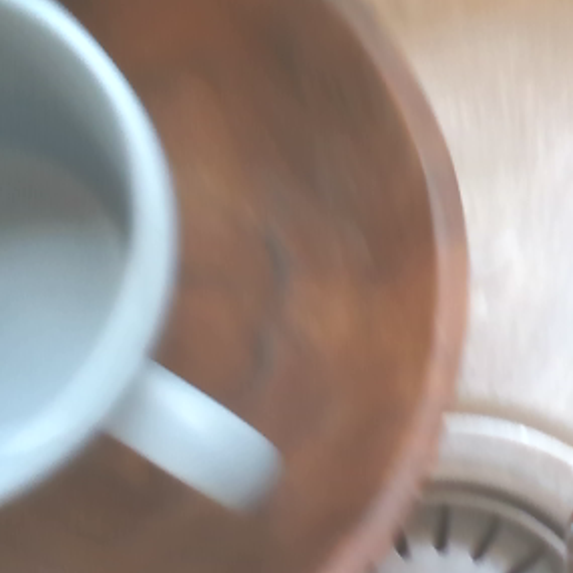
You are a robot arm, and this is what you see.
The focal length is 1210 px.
Input: To set a sponge in the opposite half of the image from the white handle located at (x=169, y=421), should the robot put it in the right or left half?
Output: Right.
Input: Sliding the camera sideways to centre the white handle, which way should it move, right or left?
Output: Left.
